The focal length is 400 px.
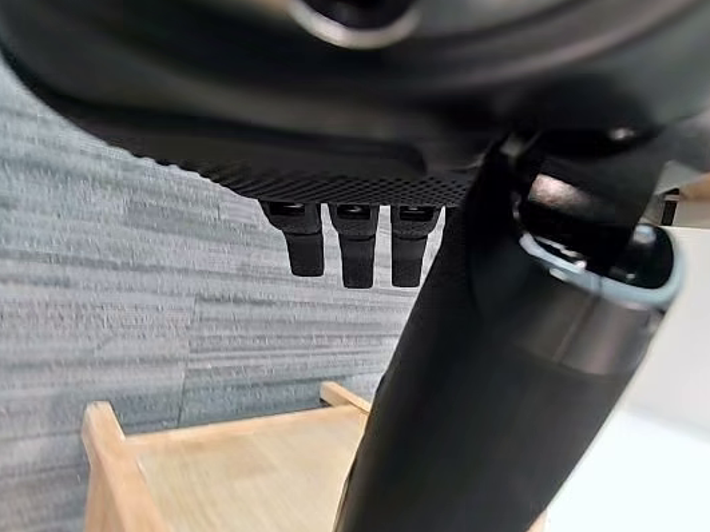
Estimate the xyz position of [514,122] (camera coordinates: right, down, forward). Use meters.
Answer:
(0.023, -0.020, 0.056)

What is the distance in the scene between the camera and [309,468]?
0.44 meters

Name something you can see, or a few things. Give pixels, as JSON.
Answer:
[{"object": "wooden stand", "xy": [221, 481]}]

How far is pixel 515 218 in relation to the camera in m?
0.06

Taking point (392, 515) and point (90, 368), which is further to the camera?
point (90, 368)

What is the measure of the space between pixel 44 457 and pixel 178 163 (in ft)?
2.10

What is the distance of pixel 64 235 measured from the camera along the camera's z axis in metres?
0.52

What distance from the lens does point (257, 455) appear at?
0.46 m

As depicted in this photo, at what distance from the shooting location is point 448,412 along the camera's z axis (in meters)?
0.07

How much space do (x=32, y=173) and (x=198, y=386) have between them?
34.1cm

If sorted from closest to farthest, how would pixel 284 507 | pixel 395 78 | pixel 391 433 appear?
pixel 395 78
pixel 391 433
pixel 284 507

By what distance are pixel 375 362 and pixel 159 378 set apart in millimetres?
389

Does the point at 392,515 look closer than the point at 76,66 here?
No

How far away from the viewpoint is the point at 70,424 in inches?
21.76

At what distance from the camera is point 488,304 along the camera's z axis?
0.204ft

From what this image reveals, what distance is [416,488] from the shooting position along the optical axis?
0.251ft

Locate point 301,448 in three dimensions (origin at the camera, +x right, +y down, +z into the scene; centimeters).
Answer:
(-6.2, 21.7, 48.3)

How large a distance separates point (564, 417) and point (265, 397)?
69.2cm
